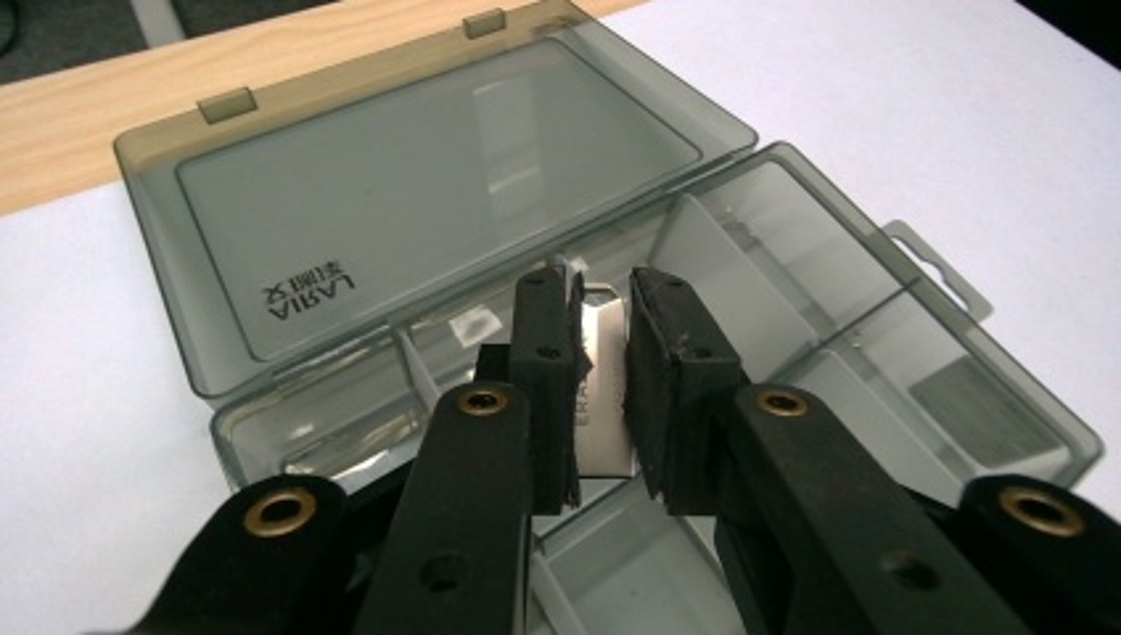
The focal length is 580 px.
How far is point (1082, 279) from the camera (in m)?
0.240
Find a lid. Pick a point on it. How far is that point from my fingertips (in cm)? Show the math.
Where the fingertips would meet: at (611, 327), depth ≈ 11.2 cm
Lid: at (347, 186), depth ≈ 21.2 cm
Forward = object depth - fingertip depth = 21.2 - 11.2 = 10.0 cm
Right of the fingertips ≈ -8.9 cm
Down from the fingertips ≈ -5.1 cm
Distance = √(forward² + right² + down²) = √(10.0² + (-8.9)² + (-5.1)²) = 14.3 cm
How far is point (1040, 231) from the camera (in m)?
0.251
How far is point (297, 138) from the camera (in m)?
0.220
